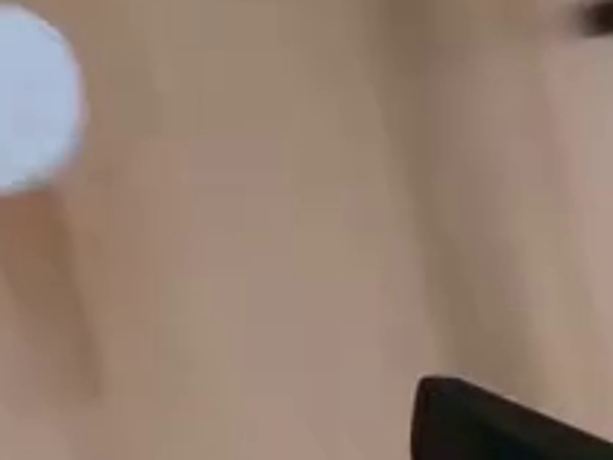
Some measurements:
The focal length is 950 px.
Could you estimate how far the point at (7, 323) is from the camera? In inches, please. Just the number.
11.3

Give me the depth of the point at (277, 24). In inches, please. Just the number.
12.2

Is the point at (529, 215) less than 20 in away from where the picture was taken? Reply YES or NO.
YES

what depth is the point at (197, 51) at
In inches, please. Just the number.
11.9

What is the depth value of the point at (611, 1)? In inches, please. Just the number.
13.6

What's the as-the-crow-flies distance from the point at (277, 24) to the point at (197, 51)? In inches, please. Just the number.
1.0

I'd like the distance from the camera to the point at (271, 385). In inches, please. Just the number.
12.5

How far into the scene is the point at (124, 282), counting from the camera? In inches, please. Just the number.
11.8

